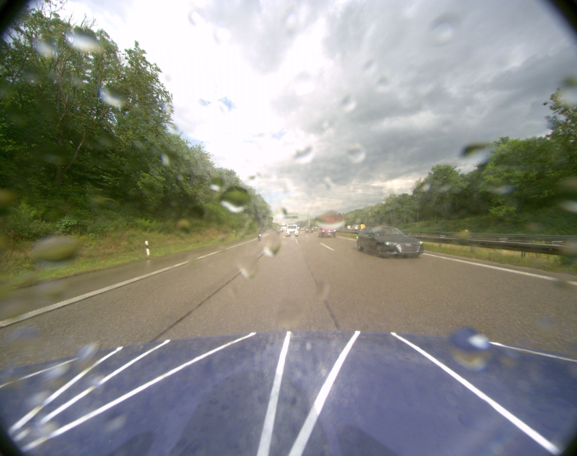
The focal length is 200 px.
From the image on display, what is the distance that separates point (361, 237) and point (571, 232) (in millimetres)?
30048

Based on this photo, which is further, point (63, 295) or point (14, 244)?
point (14, 244)

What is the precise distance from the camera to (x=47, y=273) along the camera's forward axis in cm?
885

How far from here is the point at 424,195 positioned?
66.5m

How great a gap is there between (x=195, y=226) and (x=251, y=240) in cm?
784

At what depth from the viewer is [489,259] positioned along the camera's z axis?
25.7ft

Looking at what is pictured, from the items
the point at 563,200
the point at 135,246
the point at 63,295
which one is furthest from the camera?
the point at 563,200

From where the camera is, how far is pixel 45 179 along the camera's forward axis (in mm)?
13555

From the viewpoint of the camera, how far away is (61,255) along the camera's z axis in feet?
33.9

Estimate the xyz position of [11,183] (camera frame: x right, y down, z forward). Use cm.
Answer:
(-1628, -273, 1186)

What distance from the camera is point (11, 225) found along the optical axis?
9565 mm

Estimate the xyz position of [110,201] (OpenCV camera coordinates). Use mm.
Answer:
(-15889, -2525, 17933)

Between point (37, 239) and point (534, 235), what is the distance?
1699 inches

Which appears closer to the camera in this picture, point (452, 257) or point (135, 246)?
point (452, 257)

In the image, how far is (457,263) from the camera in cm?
804

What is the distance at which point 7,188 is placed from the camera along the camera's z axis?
1159 centimetres

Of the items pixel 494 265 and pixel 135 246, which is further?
pixel 135 246

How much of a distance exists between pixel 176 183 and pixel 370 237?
20.0 meters

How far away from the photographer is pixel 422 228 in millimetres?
50989

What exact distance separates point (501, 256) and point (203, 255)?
15482mm

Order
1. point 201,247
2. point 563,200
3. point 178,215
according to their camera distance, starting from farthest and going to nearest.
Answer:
1. point 563,200
2. point 178,215
3. point 201,247

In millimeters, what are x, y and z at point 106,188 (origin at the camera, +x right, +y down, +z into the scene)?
(-17283, -3879, 19087)

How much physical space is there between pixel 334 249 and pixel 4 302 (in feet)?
46.1
